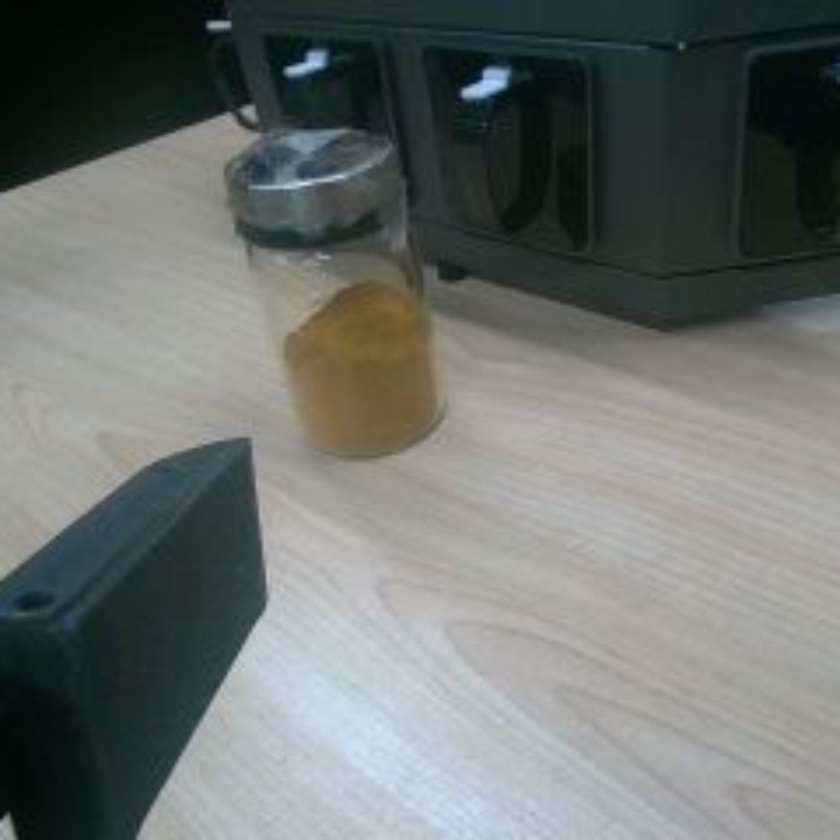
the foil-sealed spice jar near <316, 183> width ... 0.05 meters
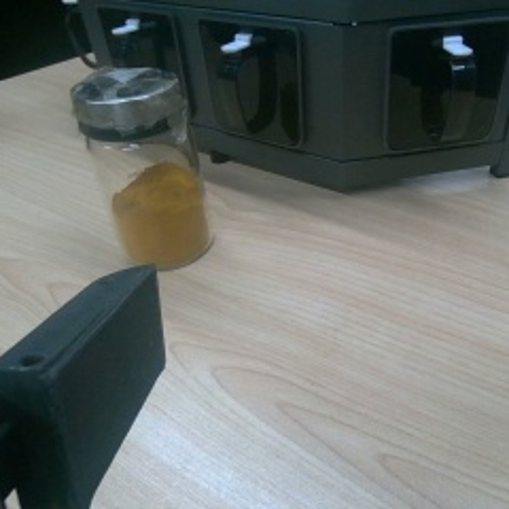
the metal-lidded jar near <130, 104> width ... 0.05 meters
